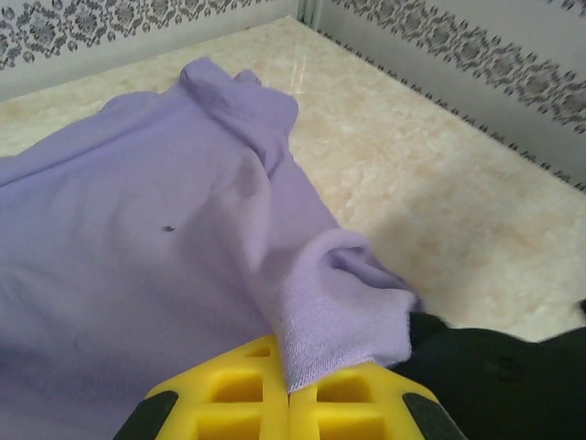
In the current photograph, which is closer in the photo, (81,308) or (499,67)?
(81,308)

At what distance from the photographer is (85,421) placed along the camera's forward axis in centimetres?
27.3

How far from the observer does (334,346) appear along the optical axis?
7.6 cm

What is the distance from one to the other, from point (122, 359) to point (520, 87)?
0.668 meters

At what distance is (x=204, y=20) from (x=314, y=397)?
71.5 cm

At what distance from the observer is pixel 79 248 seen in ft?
1.183

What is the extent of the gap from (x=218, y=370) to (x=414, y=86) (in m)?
0.749

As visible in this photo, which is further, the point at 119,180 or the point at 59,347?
the point at 119,180

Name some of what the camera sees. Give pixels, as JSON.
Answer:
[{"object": "t-shirt", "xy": [340, 302]}]

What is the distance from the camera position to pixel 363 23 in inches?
28.25

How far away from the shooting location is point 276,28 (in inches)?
28.14

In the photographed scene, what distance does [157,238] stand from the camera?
14.82 inches

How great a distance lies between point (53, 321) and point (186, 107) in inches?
12.59

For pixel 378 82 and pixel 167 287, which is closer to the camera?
pixel 167 287

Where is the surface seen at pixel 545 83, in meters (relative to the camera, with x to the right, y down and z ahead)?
(0.395, -0.213, 0.545)

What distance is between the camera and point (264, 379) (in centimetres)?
7.1

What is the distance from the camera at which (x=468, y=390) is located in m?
0.097

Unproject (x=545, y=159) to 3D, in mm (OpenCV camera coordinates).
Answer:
(432, -107, 595)
